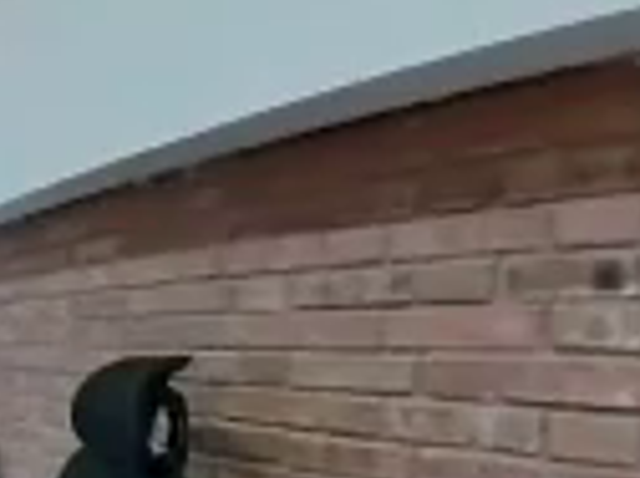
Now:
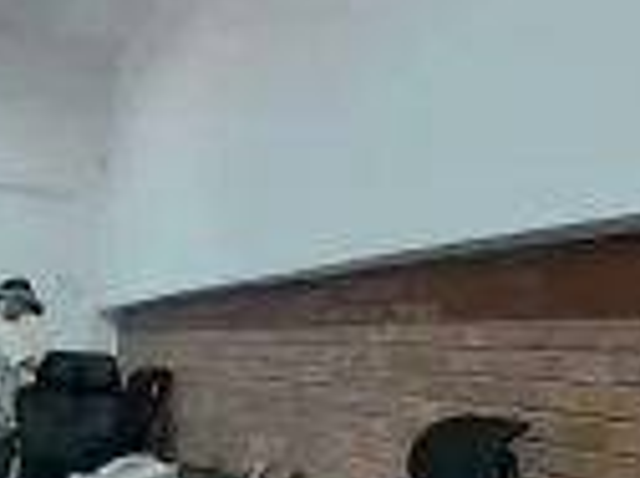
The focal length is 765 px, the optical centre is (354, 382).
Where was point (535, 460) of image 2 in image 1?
[211, 403]
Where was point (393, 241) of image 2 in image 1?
[59, 168]
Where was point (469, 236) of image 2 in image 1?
[130, 151]
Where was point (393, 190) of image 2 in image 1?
[59, 111]
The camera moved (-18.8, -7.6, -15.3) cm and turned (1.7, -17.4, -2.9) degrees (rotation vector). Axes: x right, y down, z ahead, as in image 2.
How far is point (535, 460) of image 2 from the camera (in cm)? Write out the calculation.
Match in image 1: (211, 403)
Lens distortion: small
With the camera's turn undone = (211, 403) rotated by (-1.7, 17.4, 2.9) degrees = (444, 424)
Shift in x = 444 - 535 = -91 px
Pixels from centre = 444 - 354 = 90 px
Depth = (focal length * move right - pixels from centre * move ahead) / shift = (765 * (-18.8) - 90 * (-15.3)) / (-91) = (-14382 - (-1377)) / (-91) = -13005 / (-91) = 142.9 cm
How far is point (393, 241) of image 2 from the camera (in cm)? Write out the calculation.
Match in image 1: (59, 168)
Lens distortion: too large to triangulate
Depth by eye ~ 166.3 cm
